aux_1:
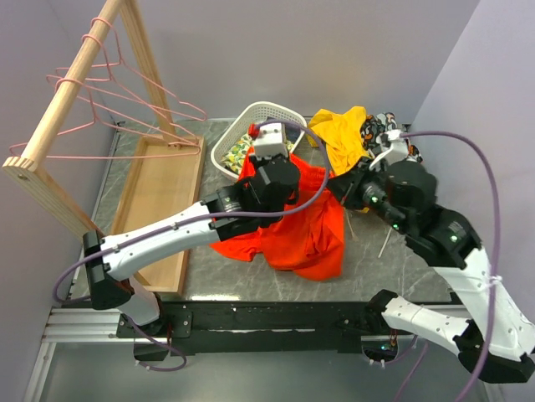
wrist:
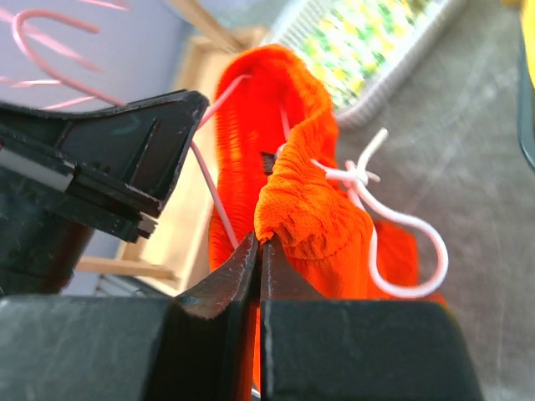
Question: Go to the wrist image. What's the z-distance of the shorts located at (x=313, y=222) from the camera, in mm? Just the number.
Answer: 165

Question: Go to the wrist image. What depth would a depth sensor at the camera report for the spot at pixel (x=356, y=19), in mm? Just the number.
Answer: 568

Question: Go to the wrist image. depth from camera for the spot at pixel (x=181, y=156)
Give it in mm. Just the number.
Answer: 201

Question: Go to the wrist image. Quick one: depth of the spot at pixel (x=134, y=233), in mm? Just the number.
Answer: 169

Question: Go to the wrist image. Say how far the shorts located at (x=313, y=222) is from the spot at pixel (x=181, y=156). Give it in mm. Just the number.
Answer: 93

